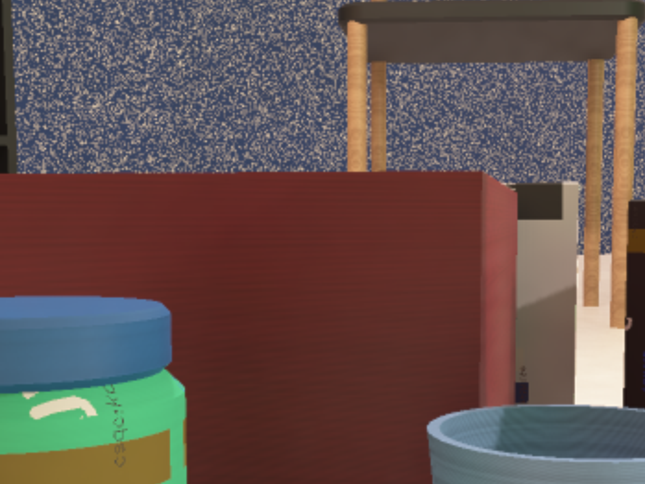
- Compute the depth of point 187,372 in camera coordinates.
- ~340 mm
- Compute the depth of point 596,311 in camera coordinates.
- ~1826 mm
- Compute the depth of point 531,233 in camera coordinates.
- ~619 mm
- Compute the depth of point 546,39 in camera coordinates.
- ~1703 mm
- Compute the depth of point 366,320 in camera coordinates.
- ~328 mm
